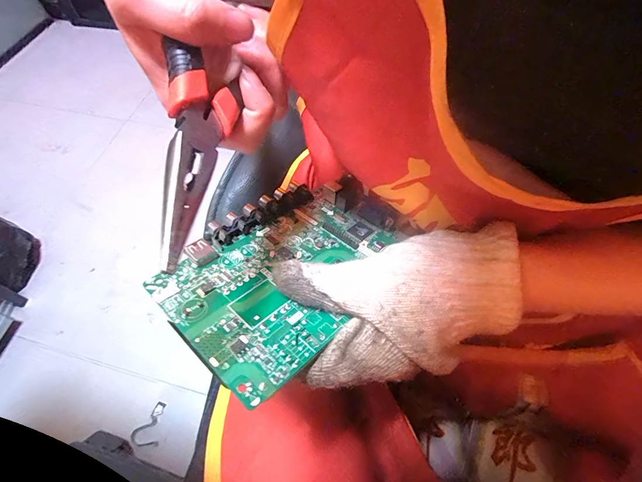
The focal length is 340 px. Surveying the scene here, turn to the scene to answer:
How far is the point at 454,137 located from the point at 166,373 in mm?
904

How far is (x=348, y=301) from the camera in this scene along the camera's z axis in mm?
167

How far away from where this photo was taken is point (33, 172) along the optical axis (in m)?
1.174

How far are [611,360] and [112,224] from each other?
1.223 metres

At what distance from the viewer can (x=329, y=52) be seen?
0.459ft

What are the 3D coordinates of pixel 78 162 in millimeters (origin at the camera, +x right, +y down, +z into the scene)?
(-895, -288, 1245)

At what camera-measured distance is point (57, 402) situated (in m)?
0.775

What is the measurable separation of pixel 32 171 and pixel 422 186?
1464 millimetres

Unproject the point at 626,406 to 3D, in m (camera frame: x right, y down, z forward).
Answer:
(0.212, 0.115, 0.234)

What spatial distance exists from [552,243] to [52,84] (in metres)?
1.989

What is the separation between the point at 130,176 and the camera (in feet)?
3.882

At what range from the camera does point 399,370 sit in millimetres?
160

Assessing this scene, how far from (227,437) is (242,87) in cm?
22.3

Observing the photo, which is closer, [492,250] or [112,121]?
[492,250]

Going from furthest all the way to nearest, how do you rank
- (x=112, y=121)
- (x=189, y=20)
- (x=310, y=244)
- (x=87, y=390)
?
(x=112, y=121) → (x=87, y=390) → (x=310, y=244) → (x=189, y=20)

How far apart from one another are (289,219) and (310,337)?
9.2 centimetres

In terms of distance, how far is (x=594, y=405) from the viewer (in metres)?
0.235

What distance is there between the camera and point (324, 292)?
17.7cm

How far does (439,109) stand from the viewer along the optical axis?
0.120 metres

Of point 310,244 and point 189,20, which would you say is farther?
point 310,244

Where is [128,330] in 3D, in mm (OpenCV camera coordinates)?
(-498, 232, 874)

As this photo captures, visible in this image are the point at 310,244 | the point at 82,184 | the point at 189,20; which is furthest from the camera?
the point at 82,184

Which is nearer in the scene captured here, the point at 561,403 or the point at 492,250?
the point at 492,250
